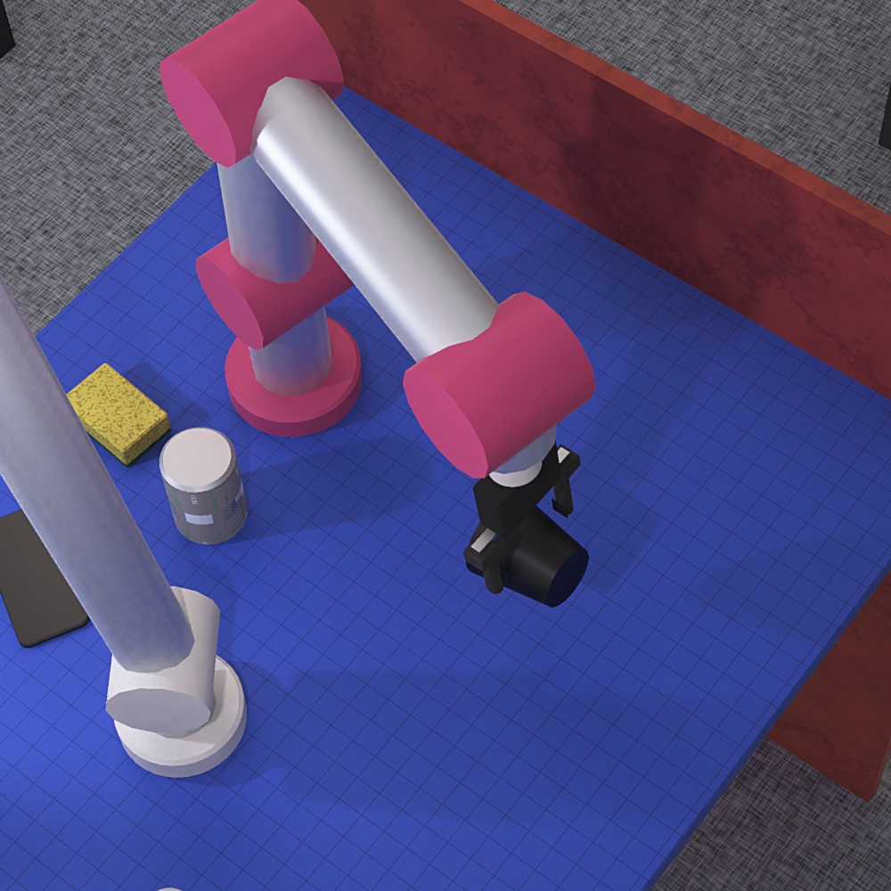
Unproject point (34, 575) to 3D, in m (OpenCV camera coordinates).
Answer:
(-0.406, 0.128, 2.146)

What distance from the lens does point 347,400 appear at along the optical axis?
7.288 ft

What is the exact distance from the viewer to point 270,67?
180.4 cm

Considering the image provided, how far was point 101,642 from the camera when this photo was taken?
2.112 metres

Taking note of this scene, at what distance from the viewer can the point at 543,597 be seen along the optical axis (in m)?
1.964

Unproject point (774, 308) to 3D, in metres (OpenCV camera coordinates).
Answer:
(0.340, -0.141, 2.244)

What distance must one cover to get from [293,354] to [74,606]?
328 mm

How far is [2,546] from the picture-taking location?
2164 mm

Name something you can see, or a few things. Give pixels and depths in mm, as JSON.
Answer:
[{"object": "can", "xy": [203, 485], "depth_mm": 2075}, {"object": "cup", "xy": [539, 559], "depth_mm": 1956}]

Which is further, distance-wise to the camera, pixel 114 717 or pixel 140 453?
pixel 140 453

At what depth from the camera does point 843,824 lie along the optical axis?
2938 mm

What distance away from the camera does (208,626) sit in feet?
6.402

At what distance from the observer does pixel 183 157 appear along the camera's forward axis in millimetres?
3600

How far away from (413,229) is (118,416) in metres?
0.555

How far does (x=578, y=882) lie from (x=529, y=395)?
500mm

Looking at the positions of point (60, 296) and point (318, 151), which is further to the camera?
point (60, 296)

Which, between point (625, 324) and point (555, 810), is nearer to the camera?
point (555, 810)

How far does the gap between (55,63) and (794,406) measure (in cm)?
191.1
